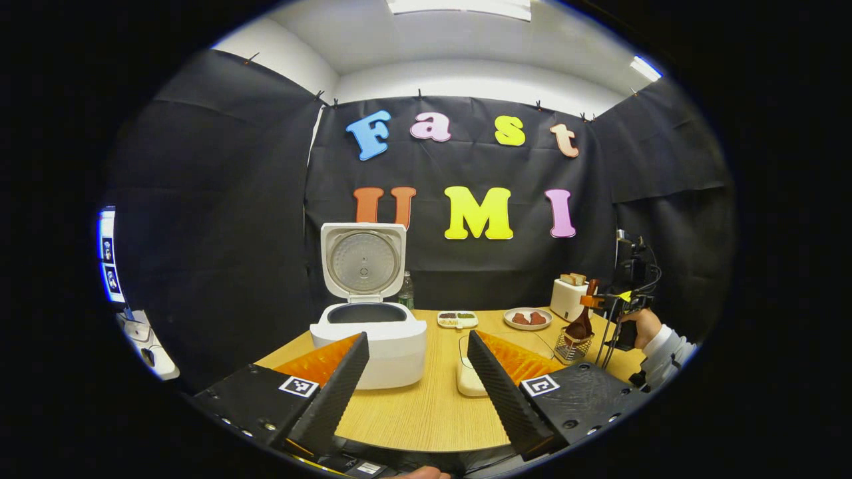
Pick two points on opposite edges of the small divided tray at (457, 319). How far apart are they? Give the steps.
Real size ≈ 16.3 cm
Opposite edges: (436, 320), (478, 320)
Size in pixels = 478 - 436 = 42 px
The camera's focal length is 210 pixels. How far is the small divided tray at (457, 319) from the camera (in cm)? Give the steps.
Depth = focal length * real size / size in pixels = 210 * 16.3 / 42 = 81.5 cm
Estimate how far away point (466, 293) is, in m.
1.00
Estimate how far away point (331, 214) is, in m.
1.01
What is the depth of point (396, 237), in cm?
58.1
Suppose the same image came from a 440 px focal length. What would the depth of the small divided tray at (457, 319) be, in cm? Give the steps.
Depth = focal length * real size / size in pixels = 440 * 16.3 / 42 = 170.8 cm
